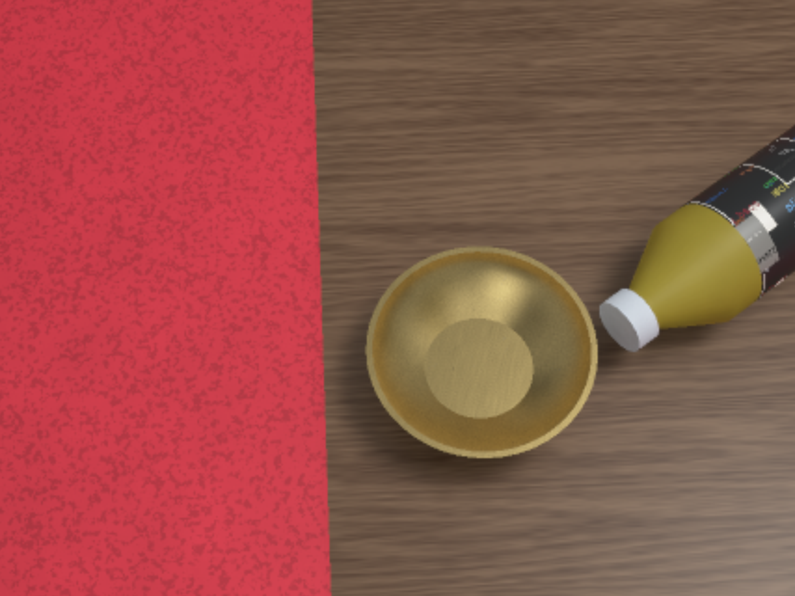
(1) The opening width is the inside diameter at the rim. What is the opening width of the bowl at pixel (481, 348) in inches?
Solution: 4.4
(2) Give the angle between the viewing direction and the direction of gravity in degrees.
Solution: 27
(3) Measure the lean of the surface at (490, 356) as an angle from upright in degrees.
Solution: 90
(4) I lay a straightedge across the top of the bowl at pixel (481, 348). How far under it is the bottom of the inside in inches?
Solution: 1.0
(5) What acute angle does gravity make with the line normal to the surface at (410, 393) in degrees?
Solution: 35
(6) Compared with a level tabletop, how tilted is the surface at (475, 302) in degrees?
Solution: 32
